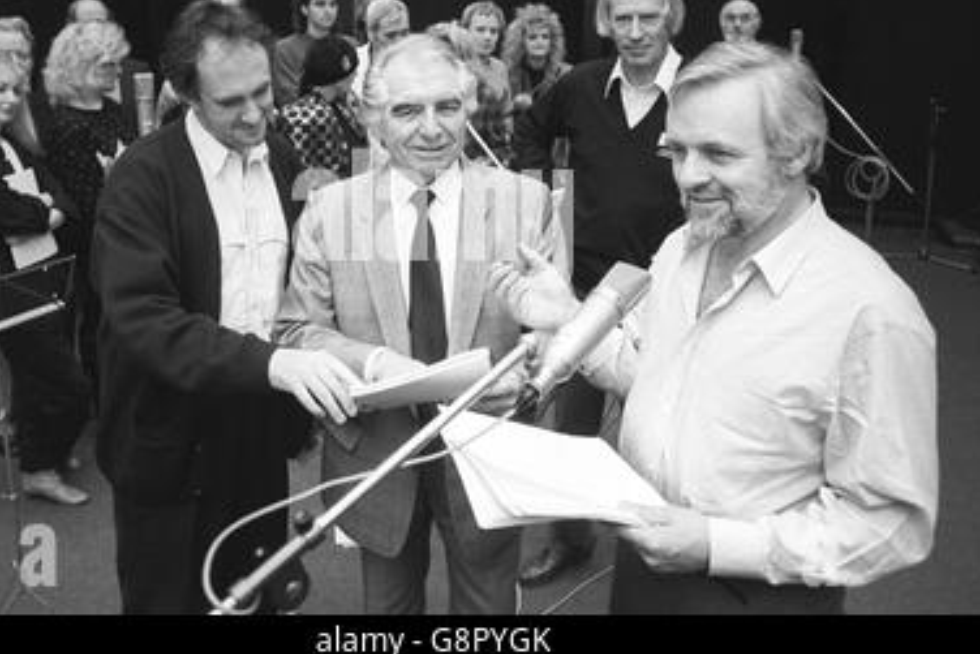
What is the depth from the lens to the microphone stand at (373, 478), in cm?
104.5
